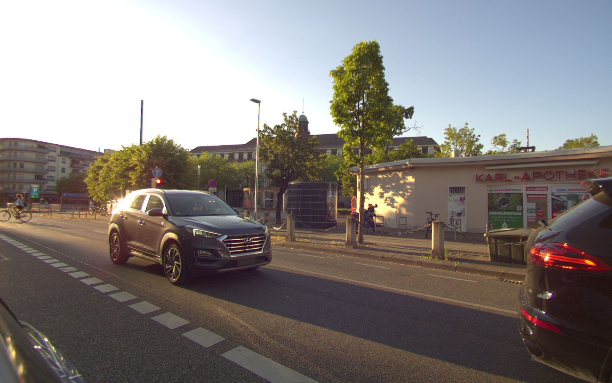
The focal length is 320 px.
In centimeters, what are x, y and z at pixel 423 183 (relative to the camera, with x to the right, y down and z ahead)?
(702, -38, 1820)

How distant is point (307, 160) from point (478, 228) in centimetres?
1128

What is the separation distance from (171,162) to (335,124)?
21730 millimetres

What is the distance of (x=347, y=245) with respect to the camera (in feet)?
34.8

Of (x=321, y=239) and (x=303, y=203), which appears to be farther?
(x=303, y=203)

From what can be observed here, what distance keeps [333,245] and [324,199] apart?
22.2 ft

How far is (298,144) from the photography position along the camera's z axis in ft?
68.6

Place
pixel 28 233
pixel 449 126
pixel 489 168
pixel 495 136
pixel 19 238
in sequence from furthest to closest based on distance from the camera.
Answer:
1. pixel 495 136
2. pixel 449 126
3. pixel 489 168
4. pixel 28 233
5. pixel 19 238

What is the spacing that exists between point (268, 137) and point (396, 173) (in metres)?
9.20

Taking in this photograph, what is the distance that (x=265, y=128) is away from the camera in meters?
22.4

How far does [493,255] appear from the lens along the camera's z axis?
9.34 m

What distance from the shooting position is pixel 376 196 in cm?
2118

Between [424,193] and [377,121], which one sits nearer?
[377,121]

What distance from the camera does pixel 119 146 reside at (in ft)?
113

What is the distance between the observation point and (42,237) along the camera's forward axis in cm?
1252

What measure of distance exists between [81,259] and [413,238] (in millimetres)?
11797

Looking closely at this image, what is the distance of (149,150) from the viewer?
28759 mm

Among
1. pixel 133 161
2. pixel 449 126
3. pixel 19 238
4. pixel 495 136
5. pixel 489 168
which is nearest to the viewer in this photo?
pixel 19 238

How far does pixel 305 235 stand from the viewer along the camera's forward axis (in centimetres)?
1483

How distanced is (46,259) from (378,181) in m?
17.6

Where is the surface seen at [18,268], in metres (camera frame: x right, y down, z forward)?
(-6.00, 1.60, 6.75)

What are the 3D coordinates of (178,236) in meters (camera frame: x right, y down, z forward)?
(-2.09, 0.76, 5.40)

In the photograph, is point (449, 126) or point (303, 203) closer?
point (303, 203)
